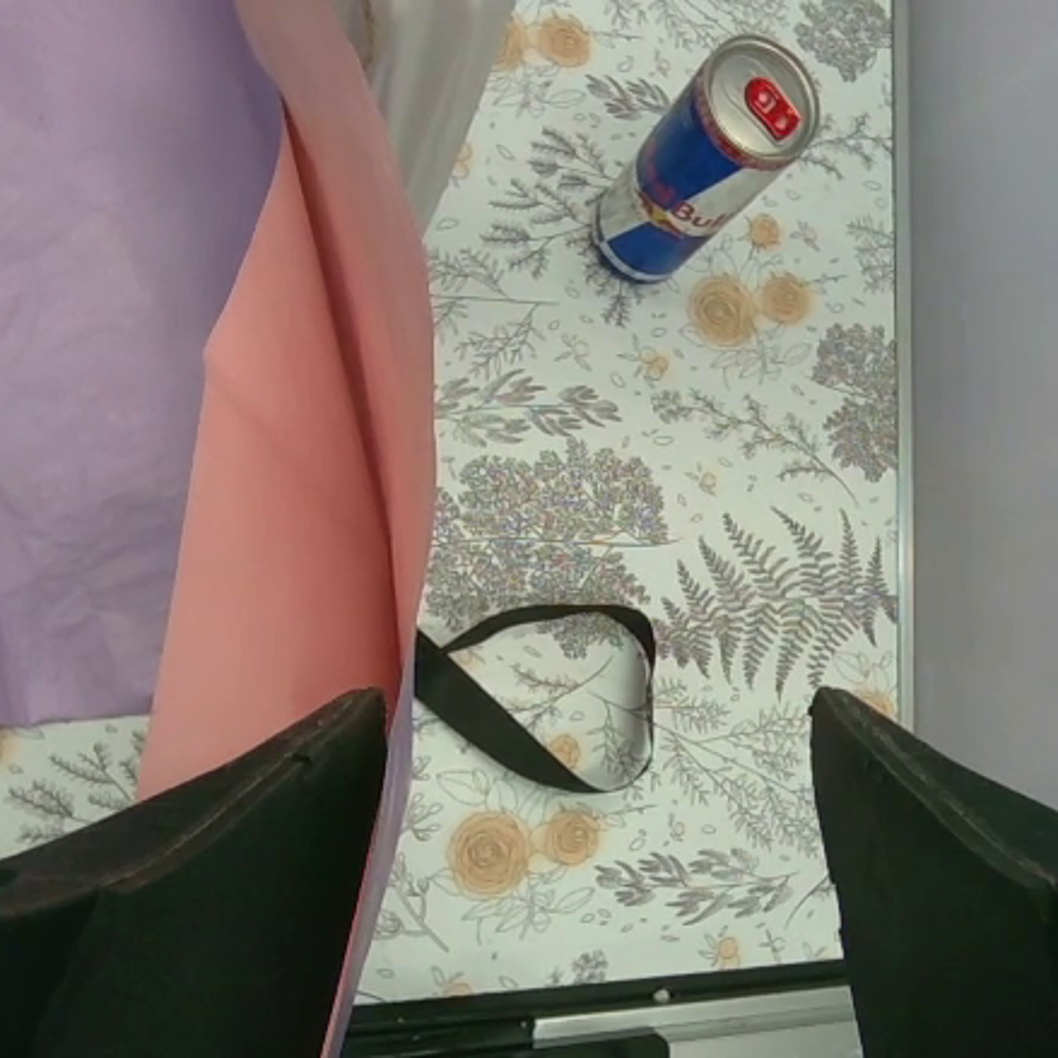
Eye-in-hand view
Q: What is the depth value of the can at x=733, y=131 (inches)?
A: The camera is 14.3 inches from the can at x=733, y=131.
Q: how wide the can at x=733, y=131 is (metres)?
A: My estimate is 0.049 metres.
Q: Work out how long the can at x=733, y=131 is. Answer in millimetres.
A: About 129 millimetres.
